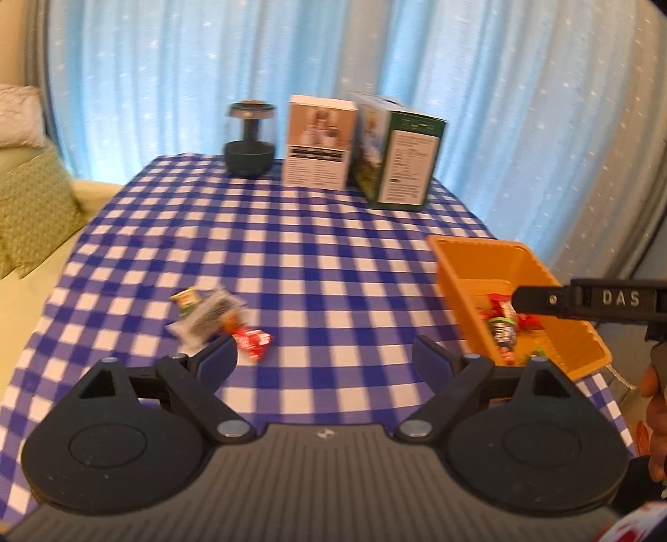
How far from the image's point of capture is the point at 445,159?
866 mm

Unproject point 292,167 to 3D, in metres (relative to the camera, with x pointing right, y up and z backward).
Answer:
(-0.067, 0.202, -0.633)

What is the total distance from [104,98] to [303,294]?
1169 millimetres

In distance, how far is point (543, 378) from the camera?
74 mm

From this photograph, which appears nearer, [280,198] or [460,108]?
[280,198]

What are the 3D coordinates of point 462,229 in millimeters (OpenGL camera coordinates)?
(286, 70, -603)

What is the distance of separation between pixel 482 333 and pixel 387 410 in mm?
130

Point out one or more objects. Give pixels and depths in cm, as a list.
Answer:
- checked tablecloth (317, 259): 46.4 cm
- pale blue curtain (167, 75): 79.6 cm
- dark lamp-like gadget (250, 140): 64.9 cm
- white box (319, 142): 60.3 cm
- green box (400, 156): 55.5 cm
- bright red wrapper (252, 340): 31.7 cm

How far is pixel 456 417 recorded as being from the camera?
6.4cm

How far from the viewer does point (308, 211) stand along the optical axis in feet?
1.874

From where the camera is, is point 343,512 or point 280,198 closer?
point 343,512

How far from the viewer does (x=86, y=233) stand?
423 millimetres

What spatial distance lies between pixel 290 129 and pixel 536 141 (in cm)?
75.1

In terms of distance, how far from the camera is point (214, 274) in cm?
40.7

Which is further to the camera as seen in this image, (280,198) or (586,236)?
(586,236)

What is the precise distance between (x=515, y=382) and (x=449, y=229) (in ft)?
1.841

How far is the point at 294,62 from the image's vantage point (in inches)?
30.67

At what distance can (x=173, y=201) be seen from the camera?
540 millimetres
